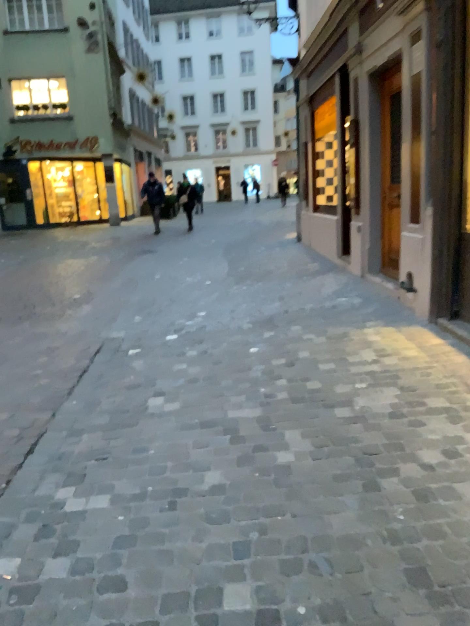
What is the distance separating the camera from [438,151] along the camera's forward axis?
412cm

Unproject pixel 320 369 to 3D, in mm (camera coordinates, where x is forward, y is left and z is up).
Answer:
(3494, -579, -421)

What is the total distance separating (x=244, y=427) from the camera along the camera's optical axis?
2770 millimetres

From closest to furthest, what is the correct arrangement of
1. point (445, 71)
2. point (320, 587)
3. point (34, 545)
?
1. point (320, 587)
2. point (34, 545)
3. point (445, 71)

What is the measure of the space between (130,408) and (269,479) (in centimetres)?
117

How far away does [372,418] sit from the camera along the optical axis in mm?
2752

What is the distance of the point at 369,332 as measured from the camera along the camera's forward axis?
4.16 meters

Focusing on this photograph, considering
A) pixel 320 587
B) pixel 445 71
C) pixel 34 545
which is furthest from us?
pixel 445 71

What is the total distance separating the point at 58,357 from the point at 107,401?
3.40ft

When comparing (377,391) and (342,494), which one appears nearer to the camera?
(342,494)

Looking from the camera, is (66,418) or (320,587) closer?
(320,587)

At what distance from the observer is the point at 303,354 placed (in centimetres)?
380

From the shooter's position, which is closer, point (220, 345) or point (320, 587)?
point (320, 587)

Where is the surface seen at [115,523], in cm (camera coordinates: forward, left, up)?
(208, 47, -86)

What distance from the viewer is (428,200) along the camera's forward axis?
14.0 feet

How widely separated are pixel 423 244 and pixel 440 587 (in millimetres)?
3197

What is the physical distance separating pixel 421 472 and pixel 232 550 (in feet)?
2.94

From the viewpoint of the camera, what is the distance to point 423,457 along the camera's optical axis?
2.34m

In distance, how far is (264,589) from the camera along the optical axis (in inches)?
65.9

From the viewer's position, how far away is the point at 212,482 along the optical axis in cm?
230

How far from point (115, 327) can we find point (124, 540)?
301 centimetres

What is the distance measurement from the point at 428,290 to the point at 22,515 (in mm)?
3479

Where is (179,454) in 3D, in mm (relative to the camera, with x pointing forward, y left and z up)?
(2557, 270, -727)
